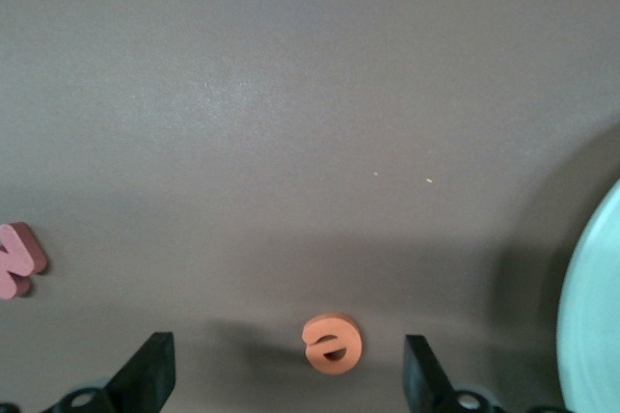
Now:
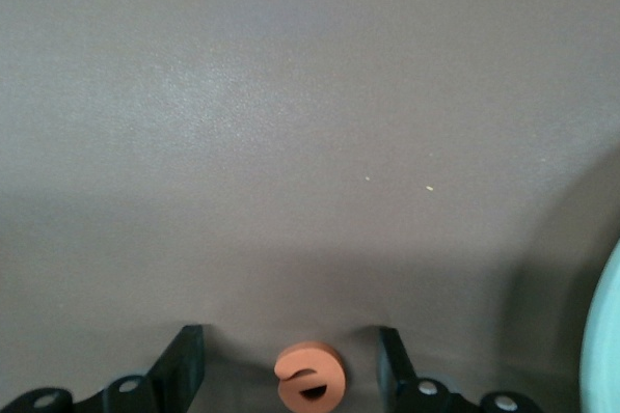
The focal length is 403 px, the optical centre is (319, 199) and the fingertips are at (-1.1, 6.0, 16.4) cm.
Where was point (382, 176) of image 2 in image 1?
[388, 172]
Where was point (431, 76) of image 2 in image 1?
[429, 82]
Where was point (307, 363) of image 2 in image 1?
[329, 330]
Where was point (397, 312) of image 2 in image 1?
[403, 287]
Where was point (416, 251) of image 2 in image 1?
[419, 235]
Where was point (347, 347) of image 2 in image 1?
[362, 316]
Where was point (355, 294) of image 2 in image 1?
[368, 272]
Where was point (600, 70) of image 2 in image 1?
[575, 73]
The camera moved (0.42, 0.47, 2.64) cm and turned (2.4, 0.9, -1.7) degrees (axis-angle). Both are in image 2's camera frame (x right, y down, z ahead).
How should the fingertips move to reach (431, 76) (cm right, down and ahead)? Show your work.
In image 1: (429, 82)
Lens distortion: small
Corrected for the turn = (429, 82) rotated by (-2.4, -0.9, 1.7) degrees = (424, 104)
Parallax in y = 104 − 76 = 28 px
Pixels from centre = 104 − 199 = -95 px
Depth = (focal length × move down − pixels from centre × move ahead) / parallax = (403 × 0.47 − (-95) × 2.64) / 28 = (189.41 − (-250.8)) / 28 = 440.21 / 28 = 15.7 cm
Right of the camera = (x − centre x) × depth / focal length = (431 − 319) × 15.7 / 403 = 4.4 cm
Down from the camera = (y − centre y) × depth / focal length = (76 − 199) × 15.7 / 403 = -4.8 cm
From the fingertips = (right, down, depth) − fingertips = (4.4, -4.8, 15.7) − (-1.1, 6.0, 16.4) = (5.5, -10.8, -0.7) cm
Between the fingers? no
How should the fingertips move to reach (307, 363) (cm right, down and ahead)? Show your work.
In image 1: (329, 330)
Lens distortion: small
Corrected for the turn = (329, 330) rotated by (-2.4, -0.9, 1.7) degrees = (319, 349)
Parallax in y = 349 − 363 = -14 px
Pixels from centre = 349 − 199 = 150 px
Depth = (focal length × move down − pixels from centre × move ahead) / parallax = (403 × 0.47 − 150 × 2.64) / (-14) = (189.41 − 396) / (-14) = -206.59 / (-14) = 14.8 cm
Right of the camera = (x − centre x) × depth / focal length = (307 − 319) × 14.8 / 403 = -0.4 cm
Down from the camera = (y − centre y) × depth / focal length = (363 − 199) × 14.8 / 403 = 6.0 cm
From the fingertips = (right, down, depth) − fingertips = (-0.4, 6.0, 14.8) − (-1.1, 6.0, 16.4) = (0.7, 0.0, -1.6) cm
Between the fingers? yes
